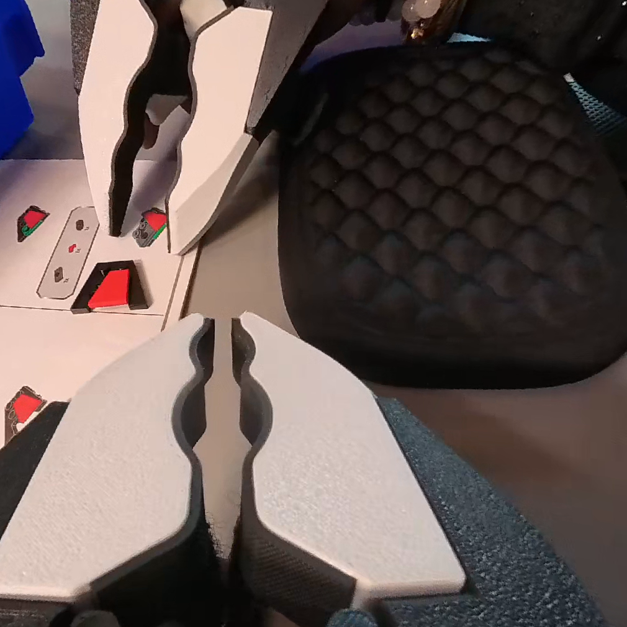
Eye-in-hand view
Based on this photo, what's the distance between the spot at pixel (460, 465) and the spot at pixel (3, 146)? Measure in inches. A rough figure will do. I'd say 11 in.
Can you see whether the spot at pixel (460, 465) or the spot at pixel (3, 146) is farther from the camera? I'd go with the spot at pixel (3, 146).
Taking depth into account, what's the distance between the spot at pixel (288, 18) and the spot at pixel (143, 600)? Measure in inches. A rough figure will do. Roughly 7 in.
